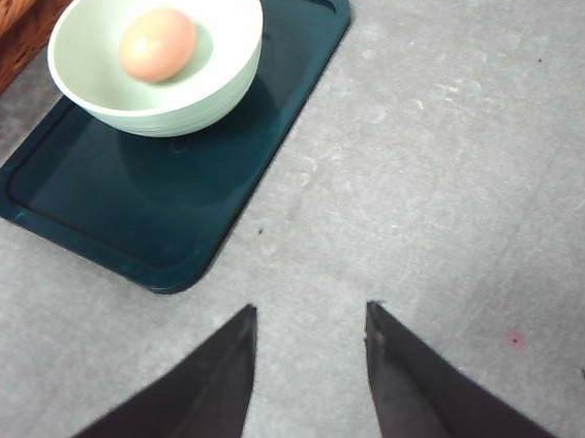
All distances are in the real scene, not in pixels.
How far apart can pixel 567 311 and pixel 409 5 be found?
0.254 meters

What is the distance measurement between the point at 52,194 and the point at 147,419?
0.278 metres

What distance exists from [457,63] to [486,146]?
0.241 ft

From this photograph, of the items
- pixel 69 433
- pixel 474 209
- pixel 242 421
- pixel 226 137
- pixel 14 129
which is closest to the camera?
pixel 242 421

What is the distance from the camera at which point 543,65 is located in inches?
13.02

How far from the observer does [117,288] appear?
0.286m

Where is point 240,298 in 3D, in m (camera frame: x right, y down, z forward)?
(-0.031, 0.046, 0.278)

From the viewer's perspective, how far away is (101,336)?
0.275 meters

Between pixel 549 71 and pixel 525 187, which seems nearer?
pixel 525 187

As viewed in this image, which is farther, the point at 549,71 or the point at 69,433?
the point at 549,71

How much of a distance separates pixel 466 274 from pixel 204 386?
0.221m

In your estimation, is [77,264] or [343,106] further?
[343,106]

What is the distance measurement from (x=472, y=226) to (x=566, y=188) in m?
0.066

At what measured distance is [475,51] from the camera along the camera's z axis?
0.342 m

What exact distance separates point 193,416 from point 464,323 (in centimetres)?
21.7

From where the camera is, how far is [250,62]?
0.279 m

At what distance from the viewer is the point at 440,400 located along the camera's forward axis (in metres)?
0.078

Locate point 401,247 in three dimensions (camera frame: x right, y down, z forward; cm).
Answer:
(6.6, 1.7, 28.2)

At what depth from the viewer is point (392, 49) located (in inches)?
13.75

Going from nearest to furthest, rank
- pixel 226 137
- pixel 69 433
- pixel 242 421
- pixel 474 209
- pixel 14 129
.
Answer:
1. pixel 242 421
2. pixel 69 433
3. pixel 474 209
4. pixel 226 137
5. pixel 14 129

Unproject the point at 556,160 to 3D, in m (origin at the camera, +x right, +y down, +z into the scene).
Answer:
(0.171, -0.038, 0.297)

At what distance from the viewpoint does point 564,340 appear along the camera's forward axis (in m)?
0.251

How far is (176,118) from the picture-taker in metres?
0.270
